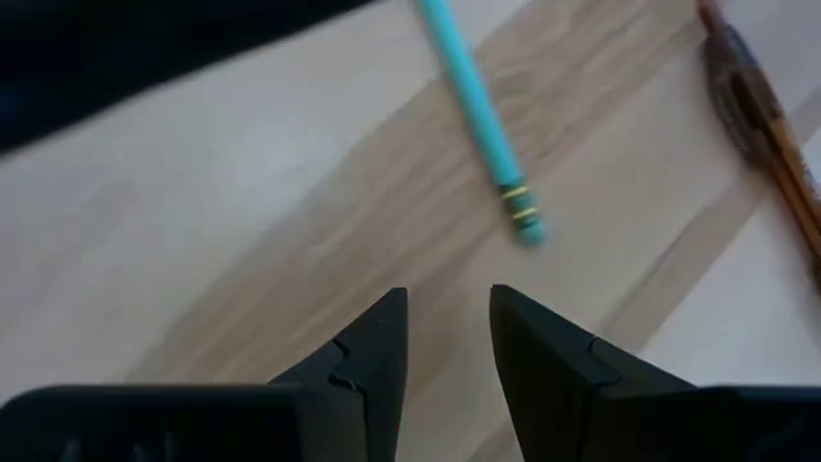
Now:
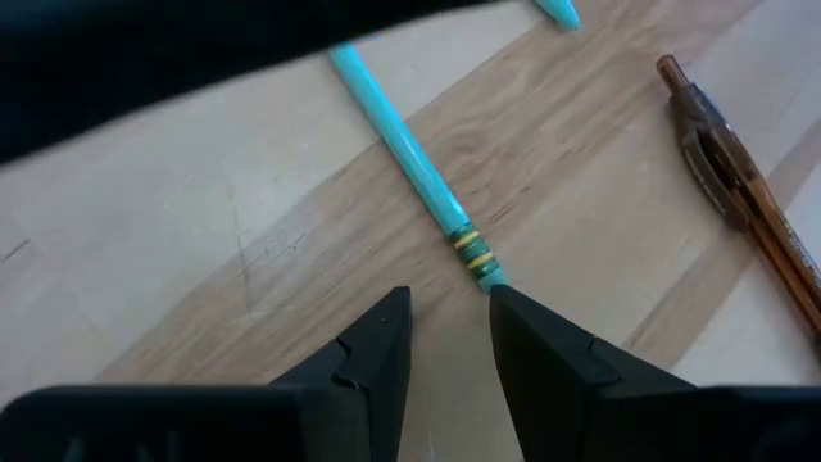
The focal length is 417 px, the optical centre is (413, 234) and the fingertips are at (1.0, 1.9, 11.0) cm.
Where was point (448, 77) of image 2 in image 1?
[496, 19]
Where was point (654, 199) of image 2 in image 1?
[684, 139]
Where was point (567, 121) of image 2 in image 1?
[608, 62]
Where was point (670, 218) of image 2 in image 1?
[696, 157]
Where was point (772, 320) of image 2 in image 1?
[780, 247]
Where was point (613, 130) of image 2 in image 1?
[650, 70]
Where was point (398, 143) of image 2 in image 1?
[462, 76]
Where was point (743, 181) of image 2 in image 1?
[766, 121]
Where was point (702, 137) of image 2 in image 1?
[733, 80]
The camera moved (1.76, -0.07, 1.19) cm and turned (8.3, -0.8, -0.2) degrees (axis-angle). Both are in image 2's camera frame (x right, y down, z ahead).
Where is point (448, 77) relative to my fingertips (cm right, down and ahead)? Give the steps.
In image 1: (496, 19)
Lens distortion: small
Corrected for the turn = (496, 19) rotated by (-8.3, 0.8, 0.2) degrees = (497, 90)
Parallax in x = 497 − 448 = 49 px
Pixels from centre = 497 − 413 = 84 px
Depth = (focal length × move right − pixels from centre × move ahead) / parallax = (417 × 1.76 − 84 × 1.19) / 49 = (733.92 − 99.96) / 49 = 633.96 / 49 = 12.9 cm
Right of the camera = (x − centre x) × depth / focal length = (448 − 413) × 12.9 / 417 = 1.1 cm
Down from the camera = (y − centre y) × depth / focal length = (77 − 234) × 12.9 / 417 = -4.9 cm
Offset = (right, down, depth) − fingertips = (1.1, -4.9, 12.9) − (1.0, 1.9, 11.0) = (0.1, -6.8, 1.9) cm
If I closed now, would that point be between the fingertips? no
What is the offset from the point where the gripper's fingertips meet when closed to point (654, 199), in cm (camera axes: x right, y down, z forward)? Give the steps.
In image 1: (684, 139)
Lens distortion: small
Corrected for the turn = (684, 139) rotated by (-8.3, 0.8, 0.2) degrees = (687, 201)
Parallax in x = 687 − 654 = 33 px
Pixels from centre = 687 − 413 = 274 px
Depth = (focal length × move right − pixels from centre × move ahead) / parallax = (417 × 1.76 − 274 × 1.19) / 33 = (733.92 − 326.06) / 33 = 407.86 / 33 = 12.4 cm
Right of the camera = (x − centre x) × depth / focal length = (654 − 413) × 12.4 / 417 = 7.2 cm
Down from the camera = (y − centre y) × depth / focal length = (199 − 234) × 12.4 / 417 = -1.0 cm
Offset = (right, down, depth) − fingertips = (7.2, -1.0, 12.4) − (1.0, 1.9, 11.0) = (6.2, -2.9, 1.4) cm
If I closed now, would that point be between the fingertips? no
